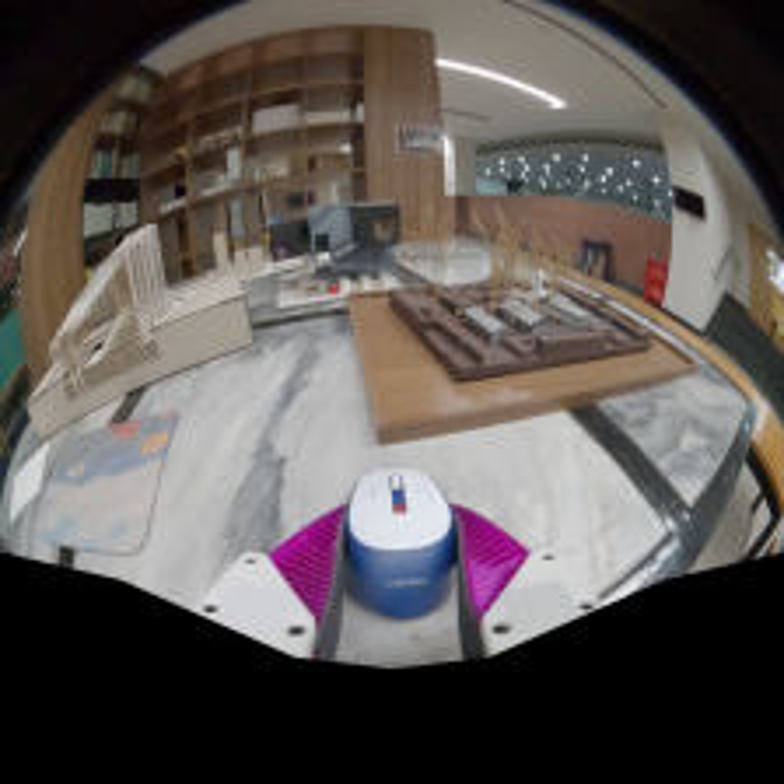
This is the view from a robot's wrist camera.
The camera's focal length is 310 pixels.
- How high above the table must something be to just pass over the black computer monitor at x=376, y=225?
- ~20.5 cm
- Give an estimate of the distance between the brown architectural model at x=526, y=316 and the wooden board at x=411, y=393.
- ~21.3 cm
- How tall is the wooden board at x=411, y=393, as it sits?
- ~2.1 cm
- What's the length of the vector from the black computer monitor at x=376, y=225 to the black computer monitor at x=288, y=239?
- ~22.2 cm
